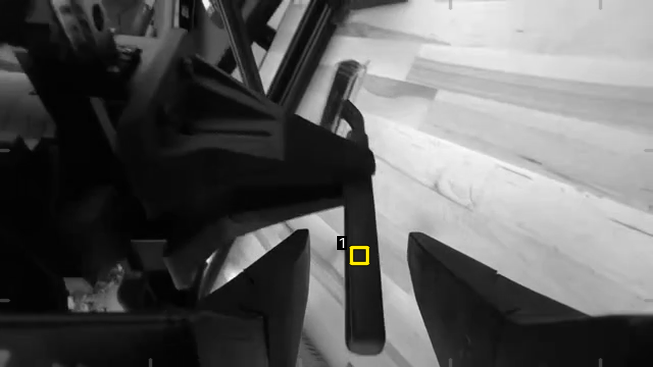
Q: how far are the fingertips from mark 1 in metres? My estimate: 0.008 m.
